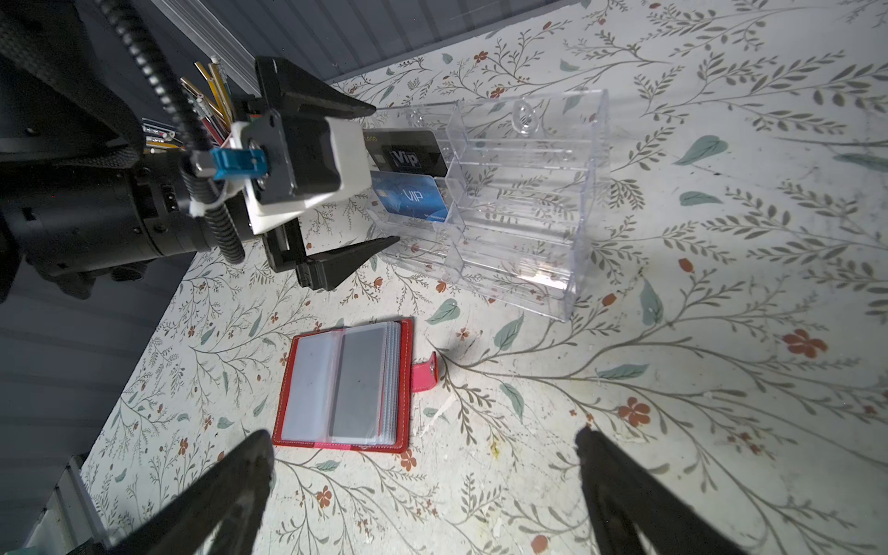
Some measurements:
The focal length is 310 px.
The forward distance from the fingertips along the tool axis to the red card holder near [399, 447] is 10.1 cm.
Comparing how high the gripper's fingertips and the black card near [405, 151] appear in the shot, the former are lower.
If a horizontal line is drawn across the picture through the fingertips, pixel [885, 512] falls below it.
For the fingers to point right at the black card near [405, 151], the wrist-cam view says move up.
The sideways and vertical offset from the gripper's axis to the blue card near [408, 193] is 2.2 cm left and 2.3 cm up.
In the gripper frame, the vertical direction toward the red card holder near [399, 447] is down.
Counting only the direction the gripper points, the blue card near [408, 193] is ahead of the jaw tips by 21.5 cm.
